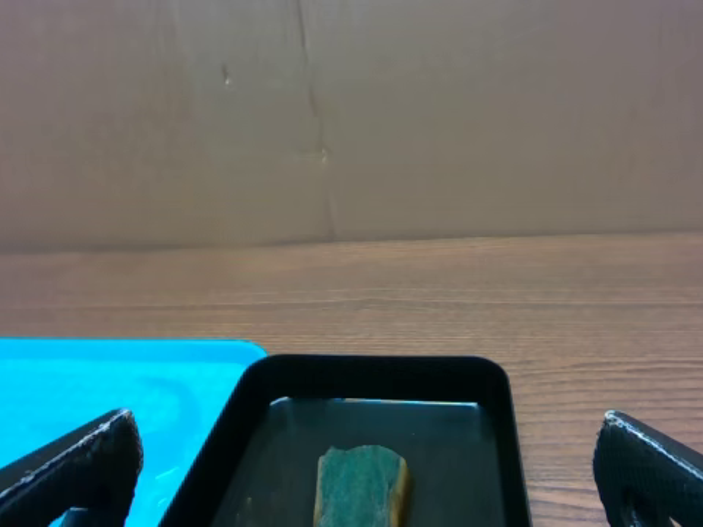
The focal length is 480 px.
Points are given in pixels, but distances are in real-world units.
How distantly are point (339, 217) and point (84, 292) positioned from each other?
333 millimetres

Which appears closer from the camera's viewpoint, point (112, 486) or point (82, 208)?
point (112, 486)

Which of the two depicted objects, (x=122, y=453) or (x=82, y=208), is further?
(x=82, y=208)

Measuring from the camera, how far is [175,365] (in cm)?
43.1

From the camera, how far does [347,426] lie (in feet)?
1.114

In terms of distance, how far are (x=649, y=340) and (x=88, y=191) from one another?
0.715 meters

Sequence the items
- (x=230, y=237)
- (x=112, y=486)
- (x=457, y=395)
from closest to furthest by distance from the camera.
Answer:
(x=112, y=486) → (x=457, y=395) → (x=230, y=237)

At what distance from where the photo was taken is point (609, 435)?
0.290 feet

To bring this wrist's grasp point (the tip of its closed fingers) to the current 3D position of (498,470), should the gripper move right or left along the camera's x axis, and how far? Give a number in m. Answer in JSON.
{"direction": "right", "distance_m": 0.090}

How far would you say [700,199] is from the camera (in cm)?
55.5

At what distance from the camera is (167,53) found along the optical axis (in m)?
0.577

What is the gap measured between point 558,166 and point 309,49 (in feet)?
1.071

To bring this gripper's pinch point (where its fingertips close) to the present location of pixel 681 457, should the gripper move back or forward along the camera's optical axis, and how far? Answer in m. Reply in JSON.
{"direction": "back", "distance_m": 0.025}

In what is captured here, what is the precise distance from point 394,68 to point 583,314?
33.8 centimetres

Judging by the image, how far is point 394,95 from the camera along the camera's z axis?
559mm

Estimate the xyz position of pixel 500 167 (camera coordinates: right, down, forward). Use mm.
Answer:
(183, -118, 578)

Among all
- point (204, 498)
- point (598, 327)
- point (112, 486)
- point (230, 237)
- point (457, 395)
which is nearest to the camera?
point (112, 486)

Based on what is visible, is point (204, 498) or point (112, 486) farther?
point (204, 498)

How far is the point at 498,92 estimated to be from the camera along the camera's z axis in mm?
539

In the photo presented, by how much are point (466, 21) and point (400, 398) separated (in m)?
0.407

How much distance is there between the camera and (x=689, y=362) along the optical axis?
0.364 metres

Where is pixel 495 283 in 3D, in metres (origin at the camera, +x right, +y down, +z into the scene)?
(0.156, 0.021, 0.508)

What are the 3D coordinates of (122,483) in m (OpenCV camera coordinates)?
(-0.043, 0.042, 0.091)

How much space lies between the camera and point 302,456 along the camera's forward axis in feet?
1.052

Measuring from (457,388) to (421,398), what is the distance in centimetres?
2.9

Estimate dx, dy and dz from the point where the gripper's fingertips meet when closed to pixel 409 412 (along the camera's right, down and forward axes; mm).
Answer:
(40, 74, 251)

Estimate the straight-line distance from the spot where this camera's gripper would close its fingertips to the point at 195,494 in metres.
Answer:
0.220
